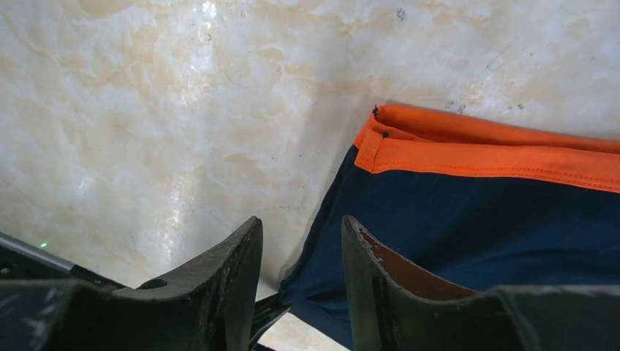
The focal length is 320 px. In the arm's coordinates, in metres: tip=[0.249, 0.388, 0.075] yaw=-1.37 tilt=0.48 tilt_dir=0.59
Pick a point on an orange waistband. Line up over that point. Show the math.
Orange waistband: at (411, 139)
Going straight down, the gripper lands at: (320, 172)
Gap right in the picture ≈ 0.051 m
Gap up in the picture ≈ 0.028 m
Picture right, in the arm's axes = (cos(yaw), sin(yaw)) = (cos(-1.37), sin(-1.37)) = (0.199, -0.980)
Picture up, in the arm's axes = (-sin(yaw), cos(yaw)) = (0.980, 0.199)
Move = gap right × picture right + gap up × picture up = 0.051 × (0.199, -0.980) + 0.028 × (0.980, 0.199) = (0.038, -0.044) m
Goal = tip + move = (0.249, 0.388) + (0.038, -0.044) = (0.287, 0.344) m
Distance to move = √(0.038² + (-0.044)²) = 0.058 m
Lined up before the move (within 0.02 m)? 0.058 ≥ 0.02, so no
